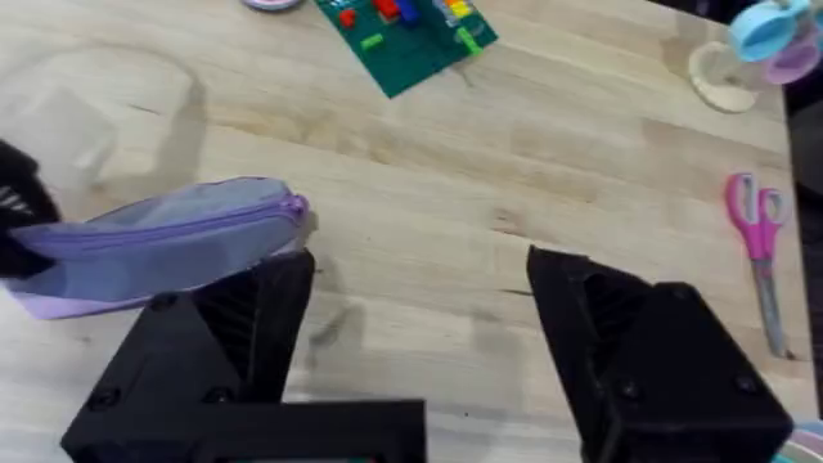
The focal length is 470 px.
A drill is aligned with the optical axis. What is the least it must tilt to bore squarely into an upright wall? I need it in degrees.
Roughly 71 deg
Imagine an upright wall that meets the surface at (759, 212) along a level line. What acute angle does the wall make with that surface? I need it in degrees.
Roughly 83 deg
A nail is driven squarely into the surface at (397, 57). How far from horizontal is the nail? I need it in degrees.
Roughly 87 deg
